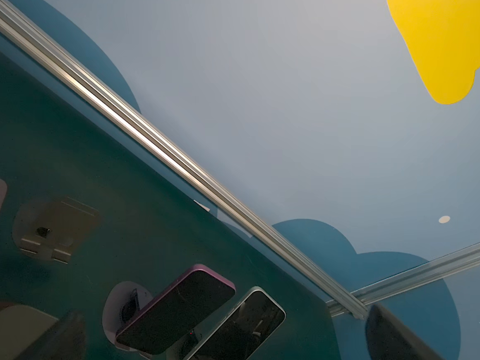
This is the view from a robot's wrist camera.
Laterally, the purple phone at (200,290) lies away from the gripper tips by 3 centimetres to the left.
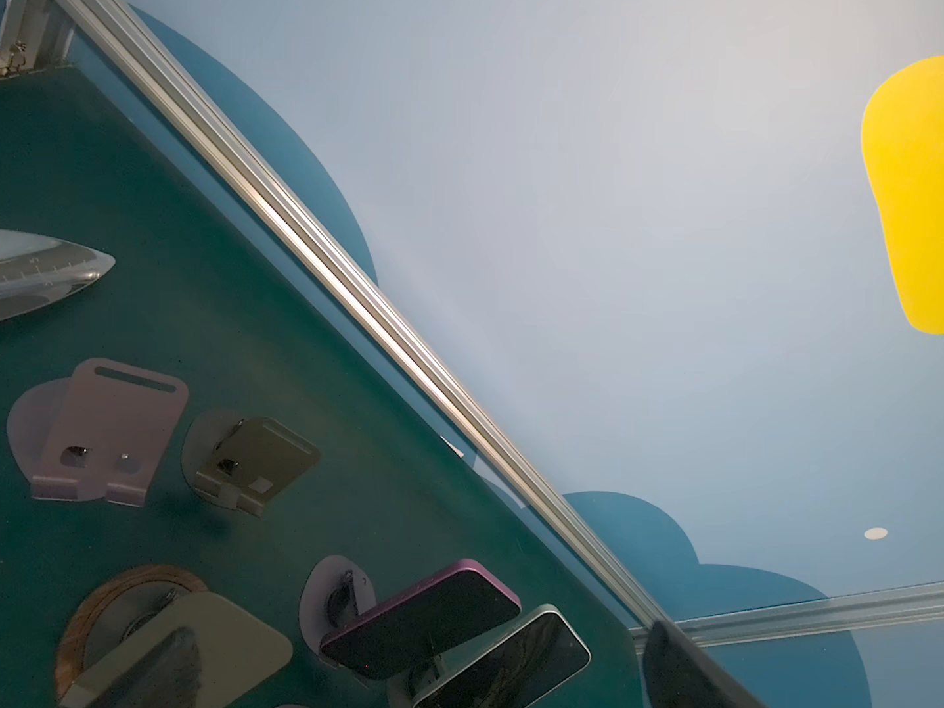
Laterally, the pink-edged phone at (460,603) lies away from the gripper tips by 3 centimetres to the right.
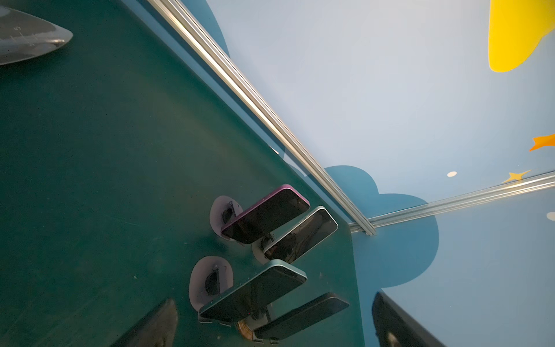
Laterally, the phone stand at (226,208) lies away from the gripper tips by 9 centimetres to the left.
